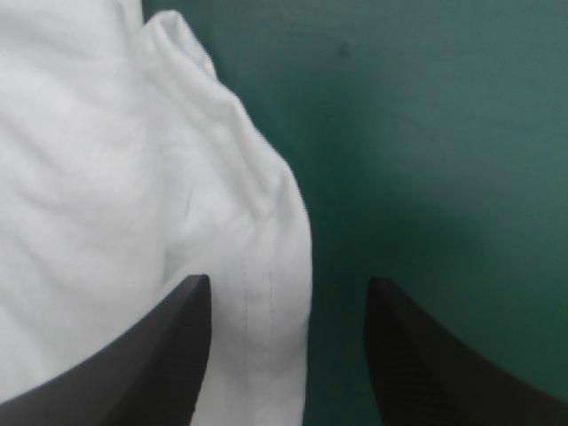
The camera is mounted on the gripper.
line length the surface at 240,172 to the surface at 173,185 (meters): 0.022
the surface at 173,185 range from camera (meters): 0.137
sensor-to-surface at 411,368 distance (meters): 0.085
